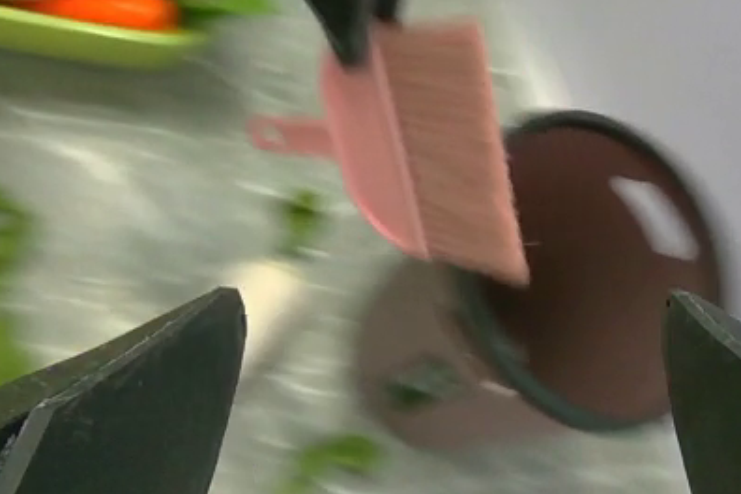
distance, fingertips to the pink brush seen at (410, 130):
21 cm
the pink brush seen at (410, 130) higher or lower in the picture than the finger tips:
higher
